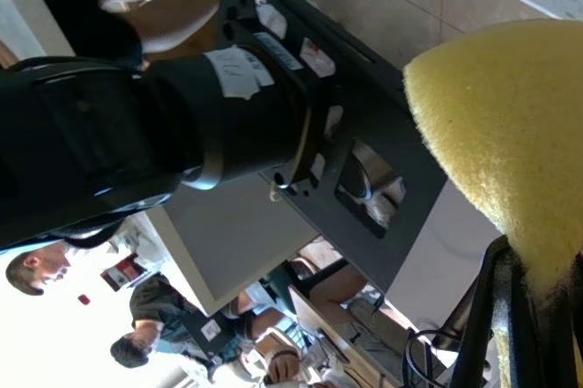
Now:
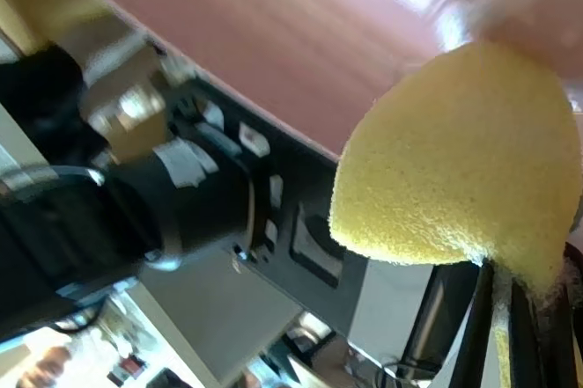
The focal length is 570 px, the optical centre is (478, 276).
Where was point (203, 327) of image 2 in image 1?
[207, 243]
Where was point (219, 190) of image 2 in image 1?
[271, 108]
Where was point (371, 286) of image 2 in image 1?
[422, 245]
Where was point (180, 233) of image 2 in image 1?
[224, 152]
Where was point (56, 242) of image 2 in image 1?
[89, 145]
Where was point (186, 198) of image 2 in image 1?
[234, 112]
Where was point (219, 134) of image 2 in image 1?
[279, 46]
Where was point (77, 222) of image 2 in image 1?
[113, 124]
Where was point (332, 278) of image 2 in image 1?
[379, 228]
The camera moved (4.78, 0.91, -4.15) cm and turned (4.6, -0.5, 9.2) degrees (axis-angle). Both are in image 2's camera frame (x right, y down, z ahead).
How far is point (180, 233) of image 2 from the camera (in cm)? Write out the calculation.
Same point in image 1: (224, 152)
Lens distortion: small
With the camera's turn undone = (224, 152) rotated by (-4.6, 0.5, -9.2) degrees = (220, 240)
Disparity in x = 220 − 180 = 40 px
Pixels from centre = 220 − 478 = -258 px
Depth = (focal length × move right − pixels from centre × move ahead) ÷ disparity = (570 × 4.78 − (-258) × (-4.15)) ÷ 40 = (2724.6 − 1070.7) ÷ 40 = 1653.9 ÷ 40 = 41.3 cm
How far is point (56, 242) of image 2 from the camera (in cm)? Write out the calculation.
Same point in image 1: (89, 145)
Lens distortion: small
With the camera's turn undone = (89, 145) rotated by (-4.6, 0.5, -9.2) degrees = (88, 255)
Disparity in x = 88 − 56 = 32 px
Pixels from centre = 88 − 478 = -390 px
Depth = (focal length × move right − pixels from centre × move ahead) ÷ disparity = (570 × 4.78 − (-390) × (-4.15)) ÷ 32 = (2724.6 − 1618.5) ÷ 32 = 1106.1 ÷ 32 = 34.6 cm
